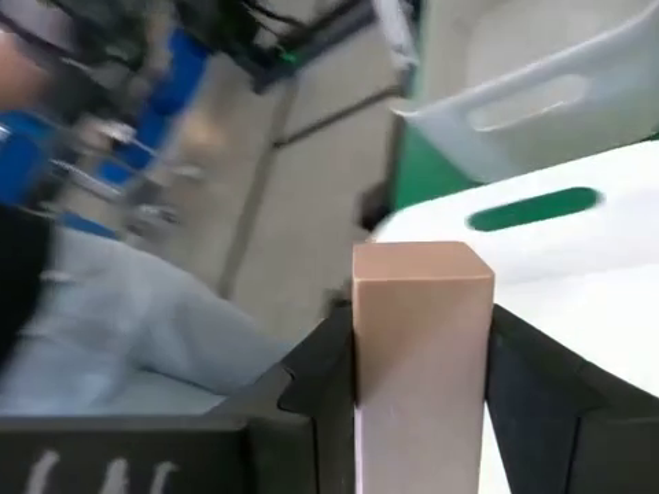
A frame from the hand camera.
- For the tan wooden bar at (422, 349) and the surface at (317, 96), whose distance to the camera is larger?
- the surface at (317, 96)
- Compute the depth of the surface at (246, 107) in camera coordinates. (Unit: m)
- 2.779 m
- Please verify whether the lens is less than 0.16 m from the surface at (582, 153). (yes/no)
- no
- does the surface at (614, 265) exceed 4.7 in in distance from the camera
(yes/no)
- yes
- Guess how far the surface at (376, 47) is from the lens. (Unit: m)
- 2.012 m
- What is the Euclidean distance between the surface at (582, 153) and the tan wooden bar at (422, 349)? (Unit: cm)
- 20.2 cm
